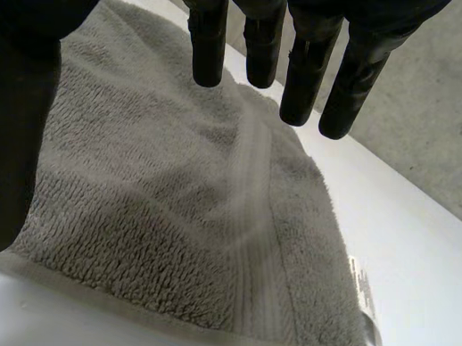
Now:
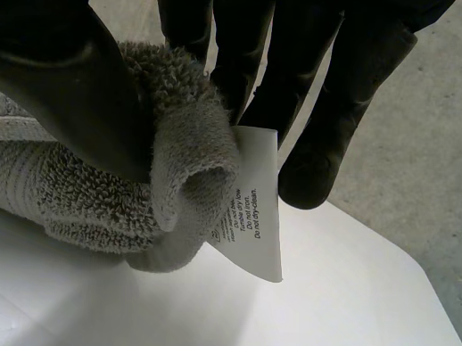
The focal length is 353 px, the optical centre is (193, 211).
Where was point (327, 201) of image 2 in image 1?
[438, 203]
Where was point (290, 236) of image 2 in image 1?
[400, 235]
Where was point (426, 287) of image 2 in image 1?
out of view
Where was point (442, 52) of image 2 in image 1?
out of view
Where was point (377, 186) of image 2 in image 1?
out of view
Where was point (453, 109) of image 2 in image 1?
out of view
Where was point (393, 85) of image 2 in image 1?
out of view
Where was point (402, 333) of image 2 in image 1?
out of view
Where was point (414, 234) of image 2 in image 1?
out of view
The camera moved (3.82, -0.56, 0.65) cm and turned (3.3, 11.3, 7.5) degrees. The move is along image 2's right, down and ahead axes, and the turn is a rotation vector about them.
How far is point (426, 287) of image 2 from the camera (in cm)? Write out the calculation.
In image 1: out of view, so can't triangulate
Depth by eye ≈ 51.0 cm
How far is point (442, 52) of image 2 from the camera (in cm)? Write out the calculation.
In image 1: out of view, so can't triangulate
Depth by eye ≈ 51.3 cm
